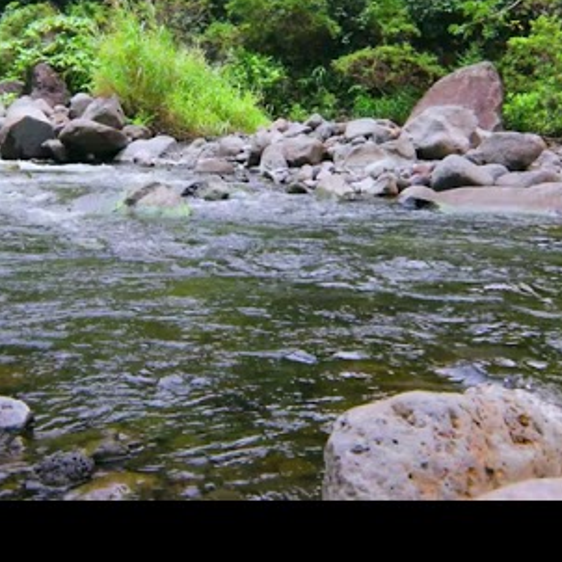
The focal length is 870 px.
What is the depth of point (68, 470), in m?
2.441
